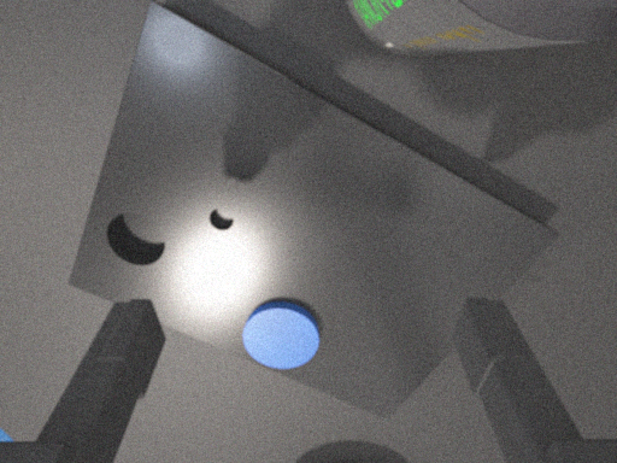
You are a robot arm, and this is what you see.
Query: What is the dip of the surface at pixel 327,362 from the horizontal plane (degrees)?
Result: about 0 degrees
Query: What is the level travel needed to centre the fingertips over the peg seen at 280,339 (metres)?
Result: about 0.06 metres
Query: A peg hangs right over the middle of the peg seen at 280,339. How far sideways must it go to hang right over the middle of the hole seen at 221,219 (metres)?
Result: about 0.08 metres
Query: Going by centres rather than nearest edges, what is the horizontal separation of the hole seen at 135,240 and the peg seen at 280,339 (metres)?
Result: about 0.10 metres
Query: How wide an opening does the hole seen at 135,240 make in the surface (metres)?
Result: about 0.03 metres
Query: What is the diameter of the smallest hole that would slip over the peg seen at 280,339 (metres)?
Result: about 0.04 metres
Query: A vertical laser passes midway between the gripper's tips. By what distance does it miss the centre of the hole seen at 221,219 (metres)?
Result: about 0.05 metres
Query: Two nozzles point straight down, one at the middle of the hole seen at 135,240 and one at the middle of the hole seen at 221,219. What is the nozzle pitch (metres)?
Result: about 0.05 metres
